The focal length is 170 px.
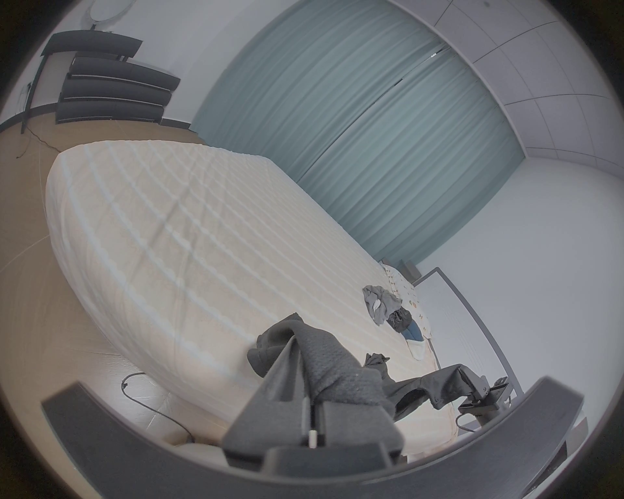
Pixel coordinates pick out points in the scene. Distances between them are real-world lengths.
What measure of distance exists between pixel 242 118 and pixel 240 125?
87 millimetres

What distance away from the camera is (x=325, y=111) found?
1357 mm

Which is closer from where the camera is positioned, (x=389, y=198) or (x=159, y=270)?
(x=159, y=270)

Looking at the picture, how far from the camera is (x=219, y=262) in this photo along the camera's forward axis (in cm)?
35.1

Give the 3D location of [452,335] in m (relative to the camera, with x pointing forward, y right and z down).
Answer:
(0.951, 1.066, 0.653)

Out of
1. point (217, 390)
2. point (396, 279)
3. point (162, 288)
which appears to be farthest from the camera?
point (396, 279)

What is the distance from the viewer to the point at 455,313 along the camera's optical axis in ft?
3.445

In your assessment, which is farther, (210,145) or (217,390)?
(210,145)

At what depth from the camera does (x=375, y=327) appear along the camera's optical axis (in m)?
0.669

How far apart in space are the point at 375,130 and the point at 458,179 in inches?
41.46

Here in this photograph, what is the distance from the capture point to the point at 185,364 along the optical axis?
19.0 centimetres

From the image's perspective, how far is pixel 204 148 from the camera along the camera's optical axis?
0.641 meters

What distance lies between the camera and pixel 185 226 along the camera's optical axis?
0.335 m

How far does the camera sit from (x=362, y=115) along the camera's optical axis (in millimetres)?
1320

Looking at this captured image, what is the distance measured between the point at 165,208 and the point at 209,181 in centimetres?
24.0

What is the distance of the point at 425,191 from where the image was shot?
59.69 inches

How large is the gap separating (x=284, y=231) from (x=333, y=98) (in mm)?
1557

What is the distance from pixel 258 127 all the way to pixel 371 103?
1178 mm

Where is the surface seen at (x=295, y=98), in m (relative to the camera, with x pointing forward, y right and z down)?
(1.337, -0.156, -1.506)

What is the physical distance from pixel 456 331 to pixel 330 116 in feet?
7.093

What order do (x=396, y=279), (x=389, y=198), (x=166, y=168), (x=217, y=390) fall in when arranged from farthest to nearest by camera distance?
(x=389, y=198) → (x=396, y=279) → (x=166, y=168) → (x=217, y=390)

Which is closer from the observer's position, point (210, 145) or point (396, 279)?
point (396, 279)

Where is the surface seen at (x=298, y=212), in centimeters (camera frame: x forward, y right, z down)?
(95.1, -7.3, -20.7)
